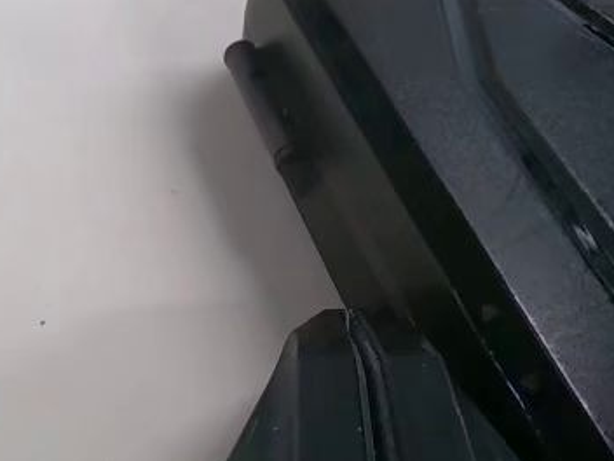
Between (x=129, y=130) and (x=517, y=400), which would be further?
(x=129, y=130)

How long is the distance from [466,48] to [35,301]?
7.5cm

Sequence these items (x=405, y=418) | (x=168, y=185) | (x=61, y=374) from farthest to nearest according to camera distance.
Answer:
(x=168, y=185) → (x=61, y=374) → (x=405, y=418)

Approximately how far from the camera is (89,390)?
0.301ft

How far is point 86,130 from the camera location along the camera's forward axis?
11.9 cm

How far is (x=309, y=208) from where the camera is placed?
4.47 inches

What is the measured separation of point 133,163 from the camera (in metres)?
0.117

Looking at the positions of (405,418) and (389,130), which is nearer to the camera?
(405,418)

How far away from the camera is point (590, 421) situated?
0.072m

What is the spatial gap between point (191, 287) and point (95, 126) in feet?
0.119

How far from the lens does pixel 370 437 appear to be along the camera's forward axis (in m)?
0.063

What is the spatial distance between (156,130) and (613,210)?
2.96 inches

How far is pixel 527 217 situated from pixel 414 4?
44mm

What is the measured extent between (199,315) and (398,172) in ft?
0.118

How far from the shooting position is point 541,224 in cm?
8.8

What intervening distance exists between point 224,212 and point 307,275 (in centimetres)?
1.8

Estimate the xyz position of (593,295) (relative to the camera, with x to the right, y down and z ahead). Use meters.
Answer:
(0.034, 0.008, 0.082)

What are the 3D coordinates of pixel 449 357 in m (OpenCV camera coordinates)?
(0.017, 0.016, 0.084)

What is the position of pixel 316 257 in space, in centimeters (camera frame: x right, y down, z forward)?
(0.2, 0.5, 11.5)

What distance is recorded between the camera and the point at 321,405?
6.7cm

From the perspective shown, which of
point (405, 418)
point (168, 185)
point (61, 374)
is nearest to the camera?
point (405, 418)

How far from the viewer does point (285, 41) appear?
116mm
